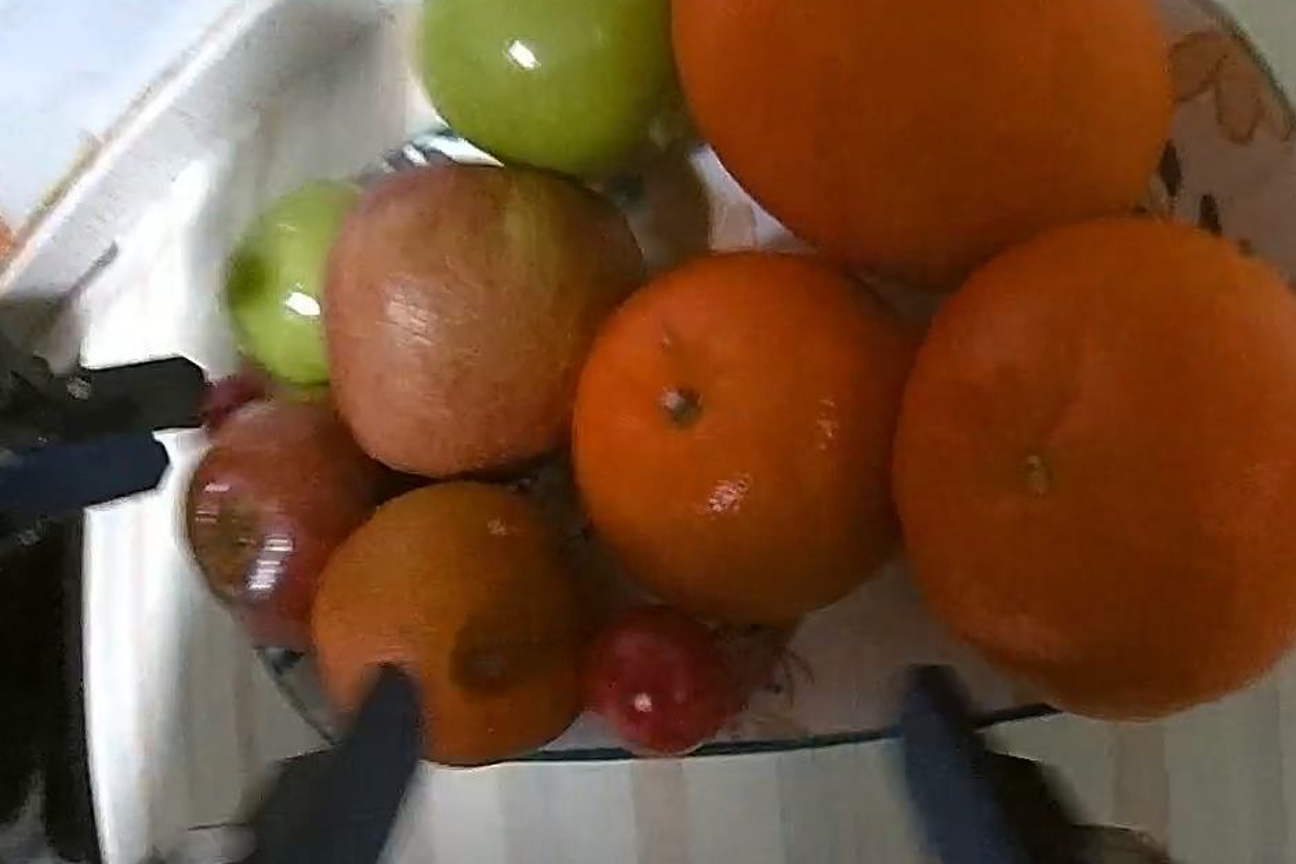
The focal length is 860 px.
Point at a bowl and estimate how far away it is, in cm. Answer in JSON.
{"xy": [1256, 167], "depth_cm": 11.6}
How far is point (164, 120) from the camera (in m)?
0.304
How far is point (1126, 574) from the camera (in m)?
0.085
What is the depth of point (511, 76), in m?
0.148
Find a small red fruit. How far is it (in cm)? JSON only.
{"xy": [663, 672], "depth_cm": 13.5}
